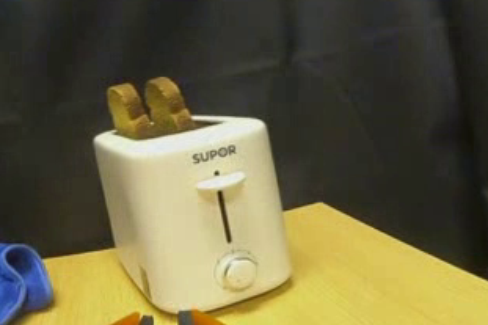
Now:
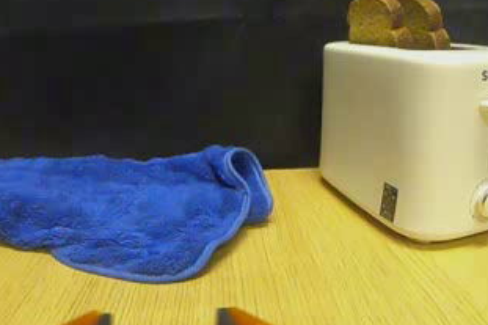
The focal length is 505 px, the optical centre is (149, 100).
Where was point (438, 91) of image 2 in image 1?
[152, 182]
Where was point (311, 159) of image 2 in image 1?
[109, 241]
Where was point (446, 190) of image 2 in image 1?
[186, 269]
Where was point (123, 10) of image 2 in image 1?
out of view
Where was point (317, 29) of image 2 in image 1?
[94, 115]
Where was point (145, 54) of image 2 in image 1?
out of view
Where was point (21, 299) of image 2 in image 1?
out of view
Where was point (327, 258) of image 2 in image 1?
out of view
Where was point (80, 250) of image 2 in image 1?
out of view
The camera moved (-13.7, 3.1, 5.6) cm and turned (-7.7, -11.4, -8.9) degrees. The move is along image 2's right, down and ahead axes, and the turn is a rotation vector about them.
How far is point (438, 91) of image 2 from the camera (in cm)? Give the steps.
Match in image 1: (152, 182)
Lens distortion: too large to triangulate
Depth by eye ≈ 32.1 cm
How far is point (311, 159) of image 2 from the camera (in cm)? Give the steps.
Match in image 1: (109, 241)
Lens distortion: too large to triangulate
Depth by eye ≈ 59.4 cm
